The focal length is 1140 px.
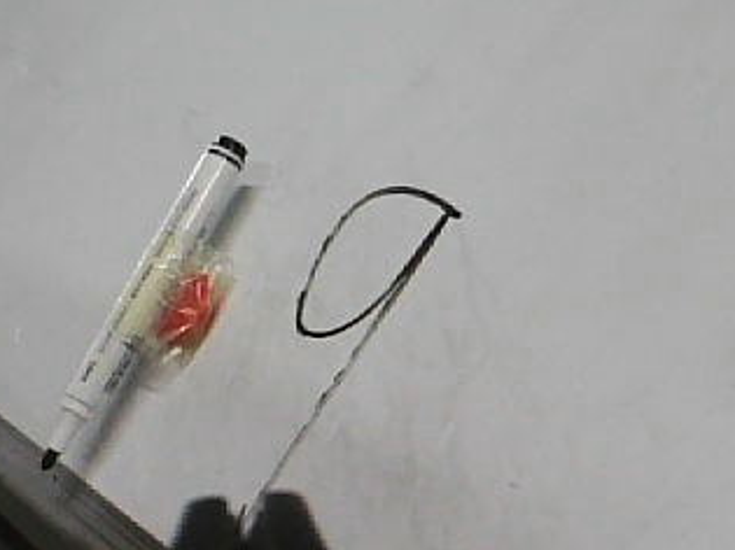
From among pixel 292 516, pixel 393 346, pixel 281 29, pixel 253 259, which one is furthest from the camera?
pixel 281 29

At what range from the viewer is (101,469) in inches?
15.97

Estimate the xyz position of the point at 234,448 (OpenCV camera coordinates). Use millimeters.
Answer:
(-44, 57, 373)

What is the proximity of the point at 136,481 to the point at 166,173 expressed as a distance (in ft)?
0.481

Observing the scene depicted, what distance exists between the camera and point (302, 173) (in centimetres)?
42.8

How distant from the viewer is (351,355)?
365mm

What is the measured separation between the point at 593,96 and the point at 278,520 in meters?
0.285

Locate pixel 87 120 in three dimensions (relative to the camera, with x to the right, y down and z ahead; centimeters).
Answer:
(-13.7, -7.6, 54.8)

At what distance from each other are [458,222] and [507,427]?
7.8 centimetres

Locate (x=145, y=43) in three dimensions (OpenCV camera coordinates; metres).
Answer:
(-0.109, -0.114, 0.552)

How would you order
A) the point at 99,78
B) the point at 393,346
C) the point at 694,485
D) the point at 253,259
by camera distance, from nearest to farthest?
the point at 694,485
the point at 393,346
the point at 253,259
the point at 99,78

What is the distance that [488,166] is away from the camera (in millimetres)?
374

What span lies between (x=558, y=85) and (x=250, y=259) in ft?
0.410

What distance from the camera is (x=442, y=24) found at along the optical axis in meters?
0.425

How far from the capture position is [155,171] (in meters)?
0.488

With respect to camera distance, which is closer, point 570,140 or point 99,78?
point 570,140

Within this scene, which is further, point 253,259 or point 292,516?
point 253,259

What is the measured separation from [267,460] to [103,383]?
79 mm

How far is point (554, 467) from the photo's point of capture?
305mm

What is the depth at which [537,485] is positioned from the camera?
305 mm

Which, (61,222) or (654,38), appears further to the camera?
(61,222)

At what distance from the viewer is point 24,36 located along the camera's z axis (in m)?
0.641

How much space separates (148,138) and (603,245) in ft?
0.793
